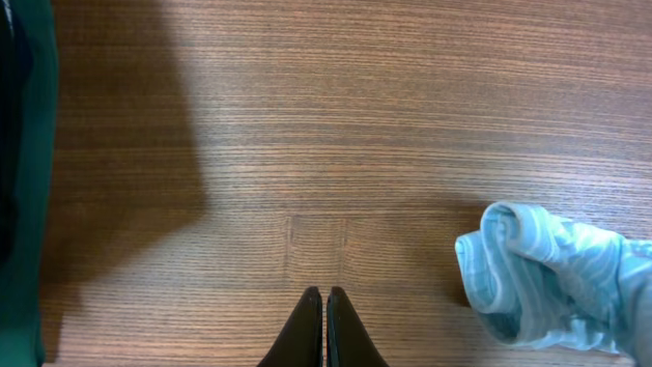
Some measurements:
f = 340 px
1. Tell me the distance from the viewpoint to the surface at <60, 12>. Reply in plain English.
I'd estimate 22.1 centimetres.
2. Tell me the distance from the viewpoint to the surface at <598, 232>. Reply in plain English.
I'd estimate 20.5 centimetres.
3. Tell me the distance from the viewpoint to the surface at <147, 86>. Reply in plain English.
I'd estimate 22.3 centimetres.
